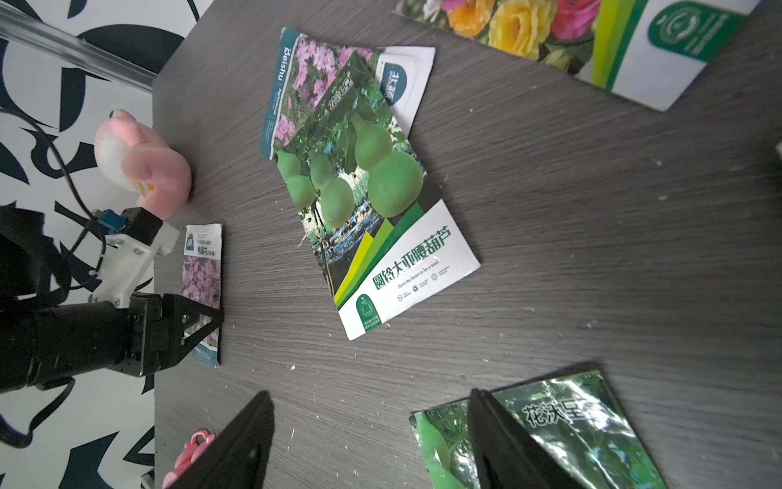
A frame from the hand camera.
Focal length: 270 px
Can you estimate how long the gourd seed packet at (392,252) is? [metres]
0.177
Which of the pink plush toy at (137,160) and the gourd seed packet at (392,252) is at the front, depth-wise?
gourd seed packet
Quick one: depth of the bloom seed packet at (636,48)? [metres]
0.118
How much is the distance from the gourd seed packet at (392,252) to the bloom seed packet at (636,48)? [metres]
0.151
